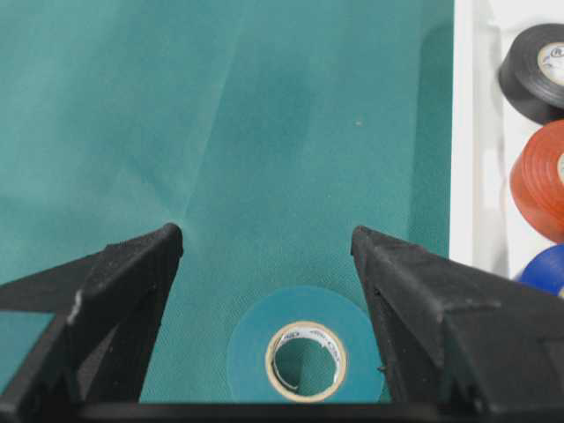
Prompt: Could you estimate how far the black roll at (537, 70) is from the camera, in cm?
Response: 34 centimetres.

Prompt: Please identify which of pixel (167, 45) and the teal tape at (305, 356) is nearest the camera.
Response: I'd say the teal tape at (305, 356).

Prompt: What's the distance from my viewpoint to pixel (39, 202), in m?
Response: 0.32 metres or so.

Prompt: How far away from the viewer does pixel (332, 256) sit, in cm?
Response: Approximately 30 centimetres.

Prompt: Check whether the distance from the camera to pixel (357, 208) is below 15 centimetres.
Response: no

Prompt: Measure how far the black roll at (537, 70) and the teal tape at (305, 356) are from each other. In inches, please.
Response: My estimate is 9 inches.

